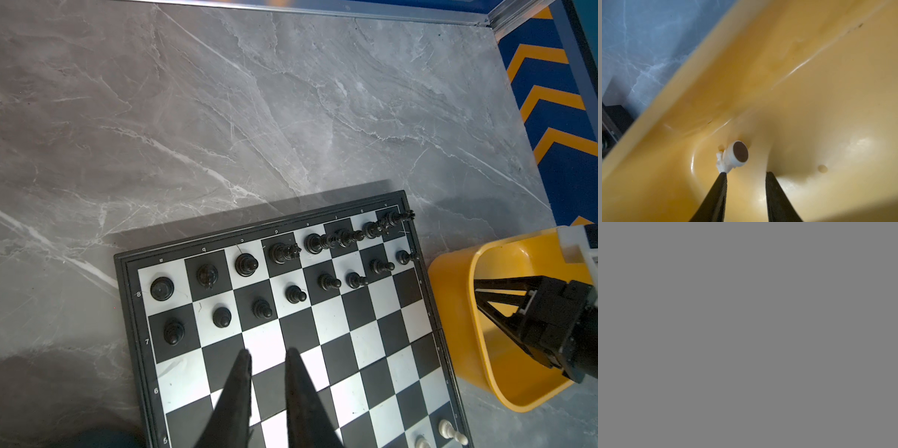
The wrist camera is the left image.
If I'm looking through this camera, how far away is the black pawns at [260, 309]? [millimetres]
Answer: Maybe 219 mm.
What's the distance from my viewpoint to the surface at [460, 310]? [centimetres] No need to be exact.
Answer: It's roughly 30 cm from the lens.
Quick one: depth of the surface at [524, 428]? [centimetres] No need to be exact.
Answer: About 39 cm.
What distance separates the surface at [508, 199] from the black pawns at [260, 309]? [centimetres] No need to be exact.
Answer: I get 45 cm.
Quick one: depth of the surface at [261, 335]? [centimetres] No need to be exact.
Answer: 23 cm, roughly.
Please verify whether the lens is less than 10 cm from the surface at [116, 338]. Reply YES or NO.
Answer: NO
